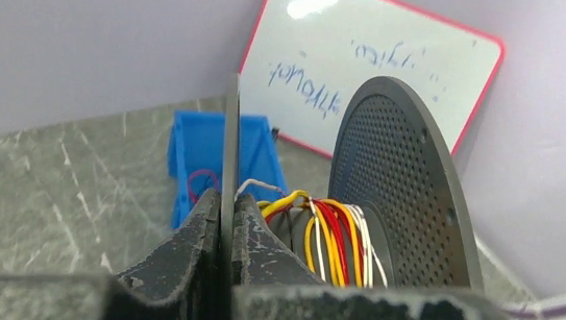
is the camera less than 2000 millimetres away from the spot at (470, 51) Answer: yes
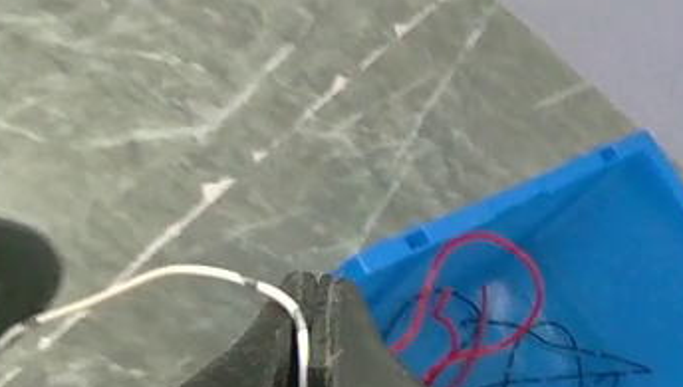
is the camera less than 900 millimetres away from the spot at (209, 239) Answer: yes
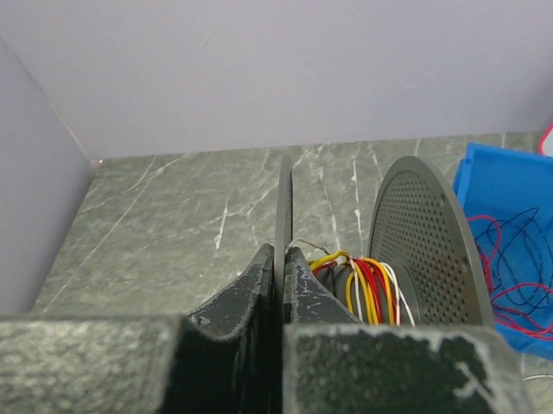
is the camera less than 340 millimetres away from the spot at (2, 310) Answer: no
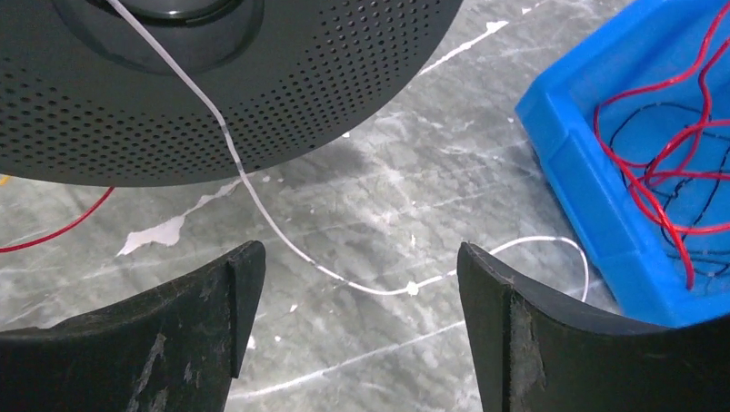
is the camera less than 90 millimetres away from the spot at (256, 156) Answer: no
